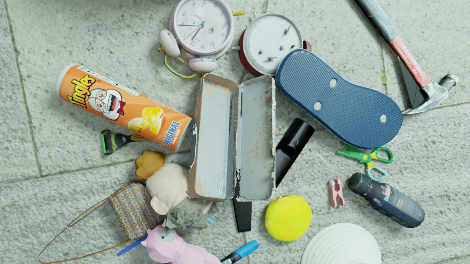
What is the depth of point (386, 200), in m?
0.639
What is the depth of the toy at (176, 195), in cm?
57.7
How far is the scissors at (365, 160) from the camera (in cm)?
67.9
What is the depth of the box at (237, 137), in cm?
55.3
